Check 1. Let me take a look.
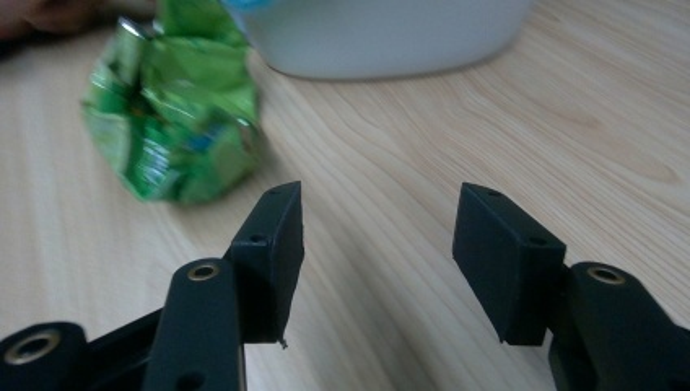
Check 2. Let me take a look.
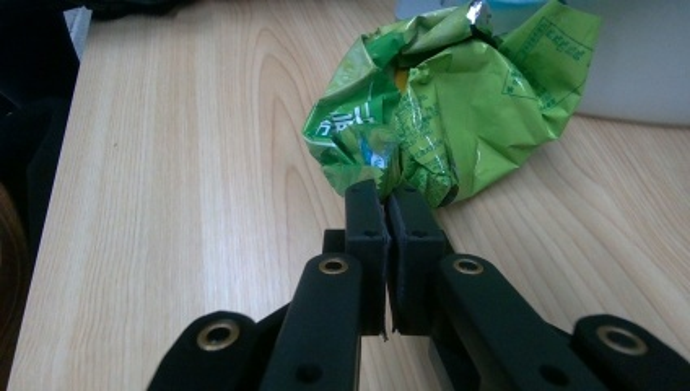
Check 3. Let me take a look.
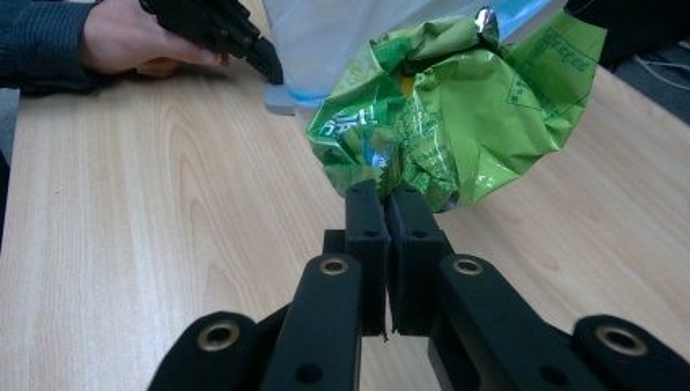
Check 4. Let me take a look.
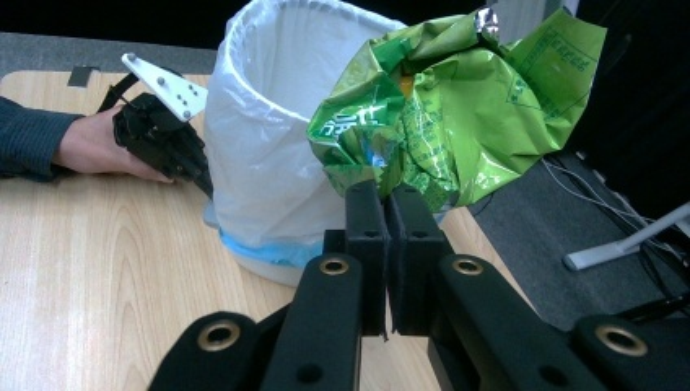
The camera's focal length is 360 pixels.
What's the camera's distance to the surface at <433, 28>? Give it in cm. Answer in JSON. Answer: {"answer_cm": 13.5}
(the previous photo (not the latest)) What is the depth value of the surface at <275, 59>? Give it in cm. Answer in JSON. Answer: {"answer_cm": 33.1}
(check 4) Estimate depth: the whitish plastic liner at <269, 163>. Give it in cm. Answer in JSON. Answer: {"answer_cm": 23.3}
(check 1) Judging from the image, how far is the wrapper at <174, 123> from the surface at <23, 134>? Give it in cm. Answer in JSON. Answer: {"answer_cm": 13.4}
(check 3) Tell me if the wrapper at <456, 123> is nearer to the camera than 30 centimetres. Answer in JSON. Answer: {"answer": true}
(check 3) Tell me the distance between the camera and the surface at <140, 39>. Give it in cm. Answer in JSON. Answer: {"answer_cm": 30.1}
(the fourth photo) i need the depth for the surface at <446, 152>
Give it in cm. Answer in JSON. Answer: {"answer_cm": 13.3}
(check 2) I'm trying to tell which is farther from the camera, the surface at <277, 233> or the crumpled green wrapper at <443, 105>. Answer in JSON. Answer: {"answer": "surface at <277, 233>"}
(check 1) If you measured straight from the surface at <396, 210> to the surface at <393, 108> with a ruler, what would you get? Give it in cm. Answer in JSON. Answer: {"answer_cm": 6.8}
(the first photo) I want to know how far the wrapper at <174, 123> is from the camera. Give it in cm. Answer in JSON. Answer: {"answer_cm": 15.8}
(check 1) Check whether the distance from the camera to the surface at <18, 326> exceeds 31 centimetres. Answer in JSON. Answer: {"answer": false}
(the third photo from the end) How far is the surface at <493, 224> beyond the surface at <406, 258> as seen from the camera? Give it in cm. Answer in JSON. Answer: {"answer_cm": 7.3}
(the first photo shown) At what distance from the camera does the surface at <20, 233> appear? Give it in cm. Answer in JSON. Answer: {"answer_cm": 17.6}
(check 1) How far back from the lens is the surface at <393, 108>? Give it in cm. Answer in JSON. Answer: {"answer_cm": 20.3}
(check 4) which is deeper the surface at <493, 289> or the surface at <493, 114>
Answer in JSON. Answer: {"answer": "surface at <493, 114>"}
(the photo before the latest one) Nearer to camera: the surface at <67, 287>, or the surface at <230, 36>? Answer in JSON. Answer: {"answer": "surface at <67, 287>"}
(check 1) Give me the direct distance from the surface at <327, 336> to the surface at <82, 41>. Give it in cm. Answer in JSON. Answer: {"answer_cm": 28.7}
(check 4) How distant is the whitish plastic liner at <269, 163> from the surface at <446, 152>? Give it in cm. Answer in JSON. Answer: {"answer_cm": 13.3}
